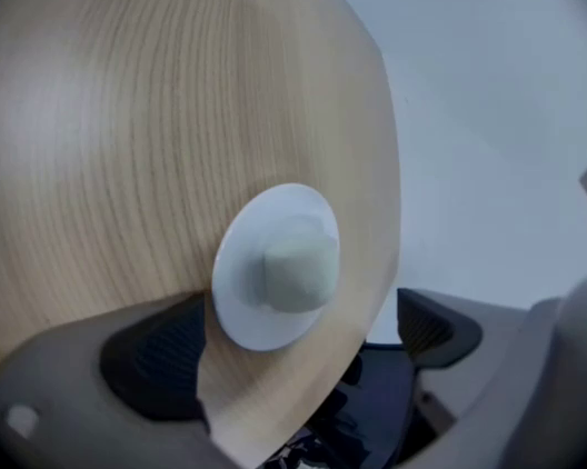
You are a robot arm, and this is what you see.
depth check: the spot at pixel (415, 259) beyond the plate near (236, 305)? yep
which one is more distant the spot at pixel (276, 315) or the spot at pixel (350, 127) the spot at pixel (350, 127)
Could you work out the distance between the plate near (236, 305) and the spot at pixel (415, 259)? 671 mm
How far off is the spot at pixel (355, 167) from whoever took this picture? 228 mm
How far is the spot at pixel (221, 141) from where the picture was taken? 88 mm
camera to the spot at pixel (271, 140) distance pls 115 mm
